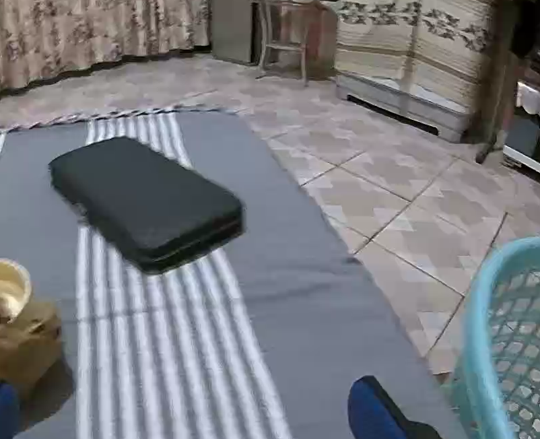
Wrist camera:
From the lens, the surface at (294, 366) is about 18.3 cm away.
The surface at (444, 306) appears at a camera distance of 94.6 cm.
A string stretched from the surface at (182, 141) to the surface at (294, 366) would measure 25.2 cm.
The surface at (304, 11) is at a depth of 243.4 cm.
